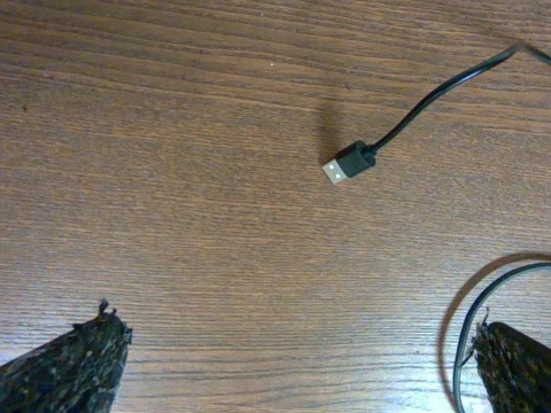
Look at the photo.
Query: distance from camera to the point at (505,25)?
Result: That's 190 millimeters.
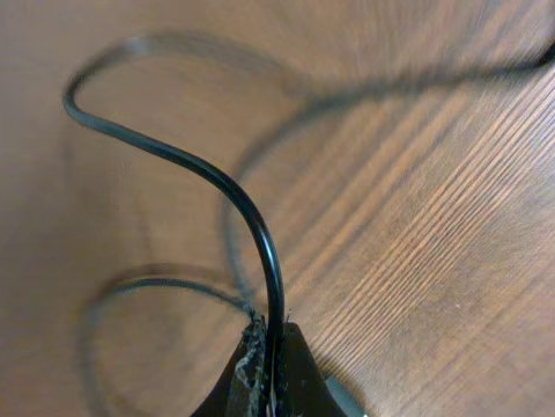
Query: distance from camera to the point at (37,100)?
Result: That's 213 millimeters.
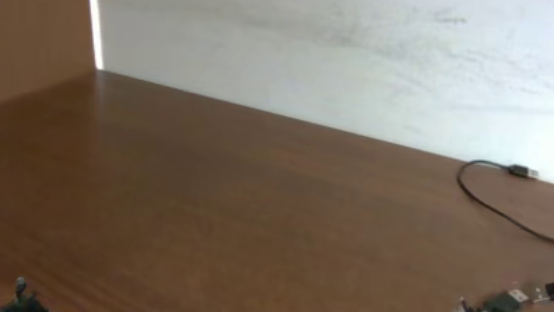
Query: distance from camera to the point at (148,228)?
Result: That's 399 millimeters.
